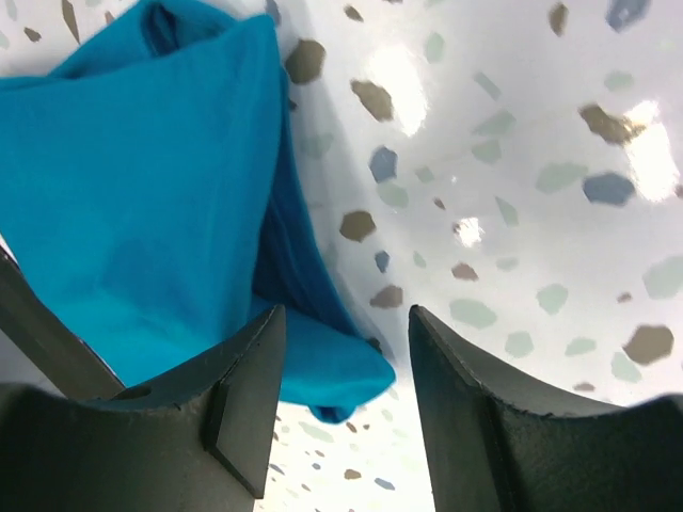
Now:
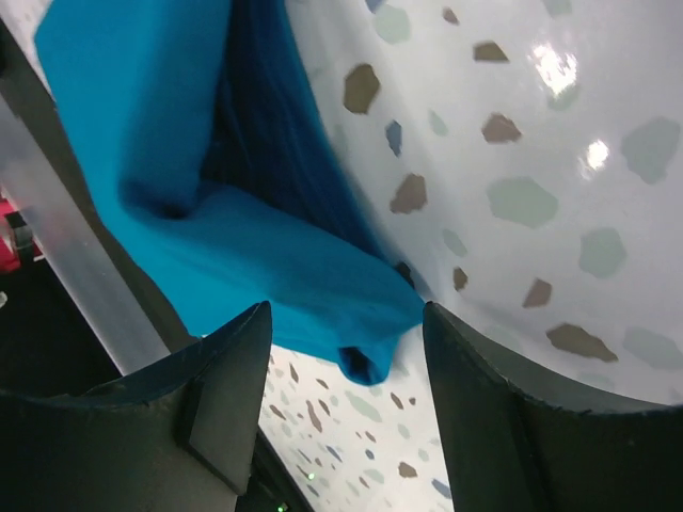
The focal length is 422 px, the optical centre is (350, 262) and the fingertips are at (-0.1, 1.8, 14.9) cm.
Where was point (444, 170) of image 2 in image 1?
[419, 287]
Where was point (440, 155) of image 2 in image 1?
[418, 278]
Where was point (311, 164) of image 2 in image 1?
[300, 266]
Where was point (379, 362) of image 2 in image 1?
[346, 405]
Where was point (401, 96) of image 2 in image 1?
[393, 238]
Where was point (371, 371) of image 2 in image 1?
[338, 411]
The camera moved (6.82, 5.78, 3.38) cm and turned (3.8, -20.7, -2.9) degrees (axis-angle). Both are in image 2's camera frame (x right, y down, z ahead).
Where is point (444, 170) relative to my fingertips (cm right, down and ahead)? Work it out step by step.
Same point in image 1: (419, 287)
Lens distortion: small
With the camera's turn undone = (419, 287) rotated by (-3.8, 20.7, 2.9) degrees = (592, 329)
Shift in y = 329 - 170 = 159 px
Pixels from centre = 329 - 262 = 67 px
Depth = (focal length · move down - pixels from centre · move ahead) / shift = (422 · 5.78 - 67 · 3.38) / 159 = (2439.16 - 226.46) / 159 = 2212.7 / 159 = 13.9 cm
Right of the camera = (x - centre x) · depth / focal length = (444 - 350) · 13.9 / 422 = 3.1 cm
Down from the camera = (y - centre y) · depth / focal length = (170 - 262) · 13.9 / 422 = -3.0 cm
From the fingertips = (right, down, depth) - fingertips = (3.1, -3.0, 13.9) - (-0.1, 1.8, 14.9) = (3.2, -4.8, -1.0) cm
Between the fingers? no
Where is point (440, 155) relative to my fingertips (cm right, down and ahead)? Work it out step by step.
Same point in image 1: (418, 278)
Lens distortion: small
With the camera's turn undone = (418, 278) rotated by (-3.8, 20.7, 2.9) degrees = (591, 319)
Shift in y = 319 - 155 = 164 px
Pixels from centre = 319 - 262 = 57 px
Depth = (focal length · move down - pixels from centre · move ahead) / shift = (422 · 5.78 - 57 · 3.38) / 164 = (2439.16 - 192.66) / 164 = 2246.5 / 164 = 13.7 cm
Right of the camera = (x - centre x) · depth / focal length = (440 - 350) · 13.7 / 422 = 2.9 cm
Down from the camera = (y - centre y) · depth / focal length = (155 - 262) · 13.7 / 422 = -3.5 cm
From the fingertips = (right, down, depth) - fingertips = (2.9, -3.5, 13.7) - (-0.1, 1.8, 14.9) = (3.0, -5.3, -1.2) cm
Between the fingers? no
